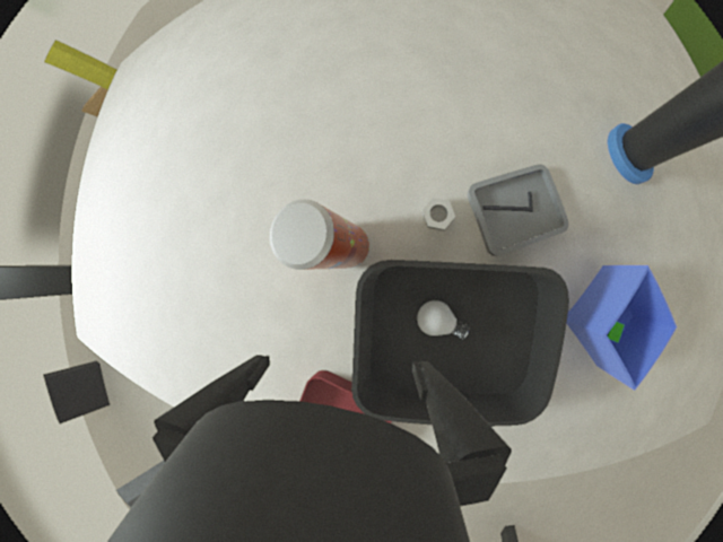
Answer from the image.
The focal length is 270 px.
Prompt: Tell me which of the can near (316, 237) and the nut near (442, 206) is more distant from the lens. Use a full sentence.
Response: Between the can near (316, 237) and the nut near (442, 206), the more distant from the lens is the nut.

Prompt: Compute the depth of the cube near (616, 332) in camera coordinates. Use a full sentence.
Response: The cube near (616, 332) is at a depth of 21.5 centimeters.

Prompt: In this picture, how far from the camera is the bin near (479, 364)? Use a full sentence.
Response: The bin near (479, 364) appears at a camera distance of 28.1 centimeters.

